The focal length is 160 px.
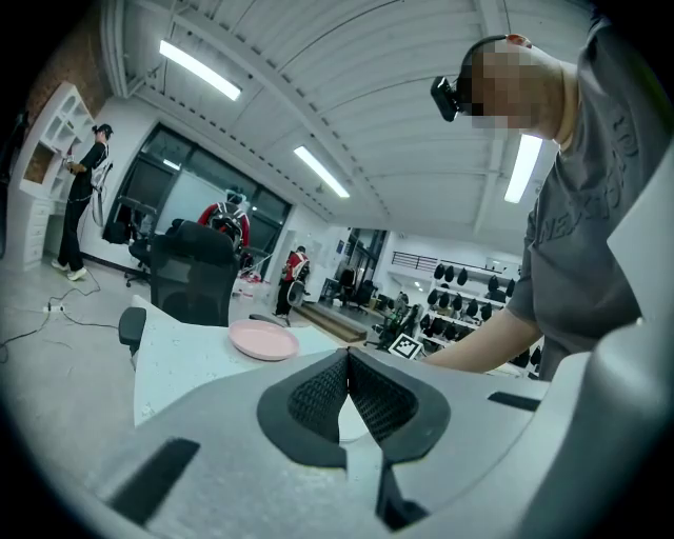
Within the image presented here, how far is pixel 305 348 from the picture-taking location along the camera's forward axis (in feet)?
1.843

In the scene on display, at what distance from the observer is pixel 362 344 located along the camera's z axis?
9.869 feet

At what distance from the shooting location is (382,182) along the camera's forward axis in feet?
8.546

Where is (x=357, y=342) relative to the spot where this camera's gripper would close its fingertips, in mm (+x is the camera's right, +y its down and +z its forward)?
(271, 1425, 2925)

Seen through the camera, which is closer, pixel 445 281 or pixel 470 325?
pixel 470 325

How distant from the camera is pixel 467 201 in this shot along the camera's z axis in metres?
2.155

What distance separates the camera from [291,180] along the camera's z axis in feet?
11.316

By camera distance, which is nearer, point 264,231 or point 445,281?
point 445,281

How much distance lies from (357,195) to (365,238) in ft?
6.914

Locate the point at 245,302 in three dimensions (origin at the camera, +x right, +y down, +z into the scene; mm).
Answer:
(-2011, 685, 2946)

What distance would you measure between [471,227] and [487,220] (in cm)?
44.1

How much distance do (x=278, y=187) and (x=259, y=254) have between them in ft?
5.458

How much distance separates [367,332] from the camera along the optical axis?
341.9cm

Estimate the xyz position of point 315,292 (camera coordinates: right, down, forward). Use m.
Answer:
(-0.783, 0.632, 4.353)

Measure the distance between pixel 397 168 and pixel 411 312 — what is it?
2.416 m

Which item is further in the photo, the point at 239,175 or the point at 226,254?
the point at 239,175

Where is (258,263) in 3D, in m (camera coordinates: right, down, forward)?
(-2.088, -0.142, 3.636)

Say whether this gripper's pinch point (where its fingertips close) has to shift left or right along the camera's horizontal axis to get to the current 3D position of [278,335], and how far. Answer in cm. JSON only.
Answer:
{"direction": "left", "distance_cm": 26.4}

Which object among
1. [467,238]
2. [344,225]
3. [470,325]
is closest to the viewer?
[470,325]

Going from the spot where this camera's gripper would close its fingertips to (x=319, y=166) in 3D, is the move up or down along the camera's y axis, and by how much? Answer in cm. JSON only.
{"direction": "up", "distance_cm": 159.0}

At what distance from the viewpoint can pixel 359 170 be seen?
8.099ft

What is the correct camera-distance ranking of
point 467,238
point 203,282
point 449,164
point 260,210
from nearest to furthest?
point 203,282, point 449,164, point 467,238, point 260,210

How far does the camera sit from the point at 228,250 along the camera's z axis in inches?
31.41

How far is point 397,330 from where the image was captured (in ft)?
8.820

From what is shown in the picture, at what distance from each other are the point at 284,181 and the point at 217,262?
3459mm

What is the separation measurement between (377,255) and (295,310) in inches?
128.27

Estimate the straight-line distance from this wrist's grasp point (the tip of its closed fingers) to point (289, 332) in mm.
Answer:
579
